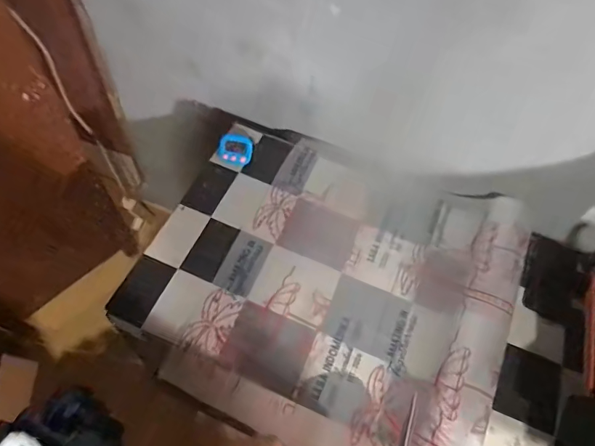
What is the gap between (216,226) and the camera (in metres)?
0.821

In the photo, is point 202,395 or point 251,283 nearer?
point 202,395

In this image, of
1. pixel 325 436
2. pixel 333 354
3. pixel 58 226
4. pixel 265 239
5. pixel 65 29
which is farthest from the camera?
pixel 58 226

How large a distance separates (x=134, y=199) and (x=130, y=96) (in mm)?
432

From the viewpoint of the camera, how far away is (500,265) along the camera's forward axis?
0.791 metres

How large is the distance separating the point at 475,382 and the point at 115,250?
1.254 metres

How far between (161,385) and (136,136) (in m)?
1.000

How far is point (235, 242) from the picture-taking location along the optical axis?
0.805 meters

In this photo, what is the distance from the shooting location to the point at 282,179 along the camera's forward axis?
90.8 cm

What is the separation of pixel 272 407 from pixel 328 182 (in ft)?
1.550

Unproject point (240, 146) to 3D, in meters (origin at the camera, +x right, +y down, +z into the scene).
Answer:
(-0.122, -0.163, 0.897)

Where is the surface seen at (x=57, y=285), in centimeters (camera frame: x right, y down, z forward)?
(-82.3, 21.5, 138.8)

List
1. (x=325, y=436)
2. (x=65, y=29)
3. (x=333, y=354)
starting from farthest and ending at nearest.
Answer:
(x=65, y=29), (x=333, y=354), (x=325, y=436)

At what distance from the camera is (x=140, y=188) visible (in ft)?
5.140

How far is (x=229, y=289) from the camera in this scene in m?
0.752

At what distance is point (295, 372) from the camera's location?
683mm

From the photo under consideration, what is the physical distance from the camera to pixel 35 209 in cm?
109.3

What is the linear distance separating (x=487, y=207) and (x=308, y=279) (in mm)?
406

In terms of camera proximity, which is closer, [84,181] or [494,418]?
[494,418]

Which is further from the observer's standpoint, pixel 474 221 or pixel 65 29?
pixel 65 29

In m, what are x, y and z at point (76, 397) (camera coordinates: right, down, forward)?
(-0.470, 0.372, 0.855)

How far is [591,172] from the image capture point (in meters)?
0.859

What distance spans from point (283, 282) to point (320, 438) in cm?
27.0
